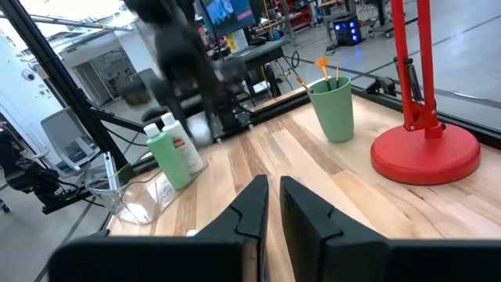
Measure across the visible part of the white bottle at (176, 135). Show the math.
True span ≈ 16.7 cm
Opposite edges: (163, 114), (200, 170)
Span in pixels = √((200 - 163)² + (170 - 114)²) = 67 px
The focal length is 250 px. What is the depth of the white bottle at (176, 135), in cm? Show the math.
Depth = focal length · true span / span in pixels = 250 · 16.7 / 67 = 62.3 cm
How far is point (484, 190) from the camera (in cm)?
32.8
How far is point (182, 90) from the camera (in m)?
0.370
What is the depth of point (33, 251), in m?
2.289
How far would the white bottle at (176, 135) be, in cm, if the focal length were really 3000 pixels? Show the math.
Depth = focal length · true span / span in pixels = 3000 · 16.7 / 67 = 747.8 cm
